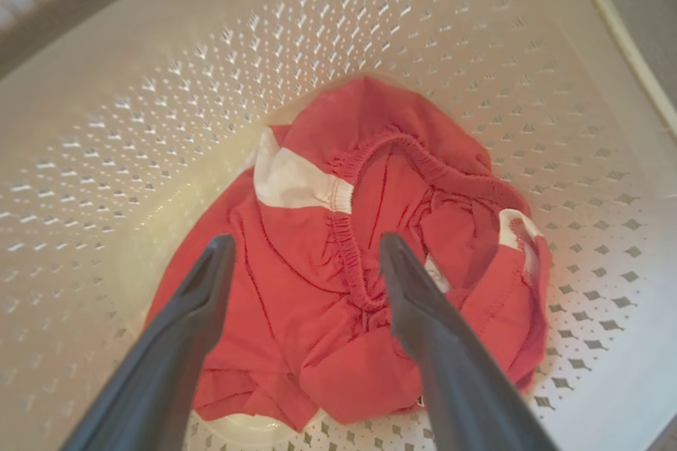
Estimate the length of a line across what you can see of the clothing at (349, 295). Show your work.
Real size ≈ 19.0 cm
Edge pixels: (310, 102), (375, 418)
Size in pixels = sqrt((375 - 310)^2 + (418 - 102)^2) = 323 px
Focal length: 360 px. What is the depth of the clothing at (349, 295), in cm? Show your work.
Depth = focal length * real size / size in pixels = 360 * 19.0 / 323 = 21.2 cm
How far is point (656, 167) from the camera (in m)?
0.15
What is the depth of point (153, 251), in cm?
22.3
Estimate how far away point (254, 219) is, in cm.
22.9
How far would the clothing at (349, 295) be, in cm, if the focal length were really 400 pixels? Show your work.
Depth = focal length * real size / size in pixels = 400 * 19.0 / 323 = 23.5 cm
